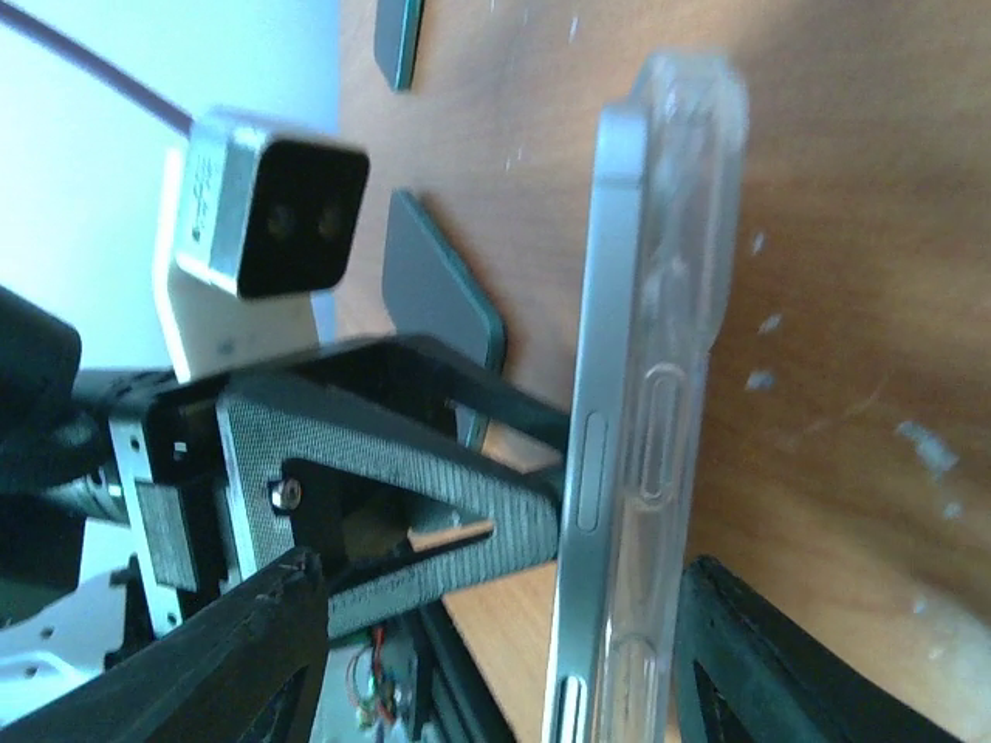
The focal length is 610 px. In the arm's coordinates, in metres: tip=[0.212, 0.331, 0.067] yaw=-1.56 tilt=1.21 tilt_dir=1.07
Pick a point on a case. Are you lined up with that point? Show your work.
Case: pixel (682, 308)
Where the gripper would land if lowered vertically: (775, 531)
Offset right in the picture ~ 0.016 m (measured in the arm's xy plane; from this camera angle, the point appears left of the landing spot)
Offset up in the picture ~ 0.041 m
Picture right, in the arm's axes = (cos(yaw), sin(yaw)) = (cos(-1.56), sin(-1.56)) = (0.011, -1.000)
Picture up, in the arm's axes = (-sin(yaw), cos(yaw)) = (1.000, 0.011)
Move = offset right * picture right + offset up * picture up = 0.016 * (0.011, -1.000) + 0.041 * (1.000, 0.011) = (0.041, -0.016) m
Goal = tip + move = (0.212, 0.331) + (0.041, -0.016) = (0.253, 0.315) m
Distance to move = sqrt(0.041**2 + (-0.016)**2) = 0.044 m
Lined up (within 0.02 m)? 0.044 >= 0.02, so no
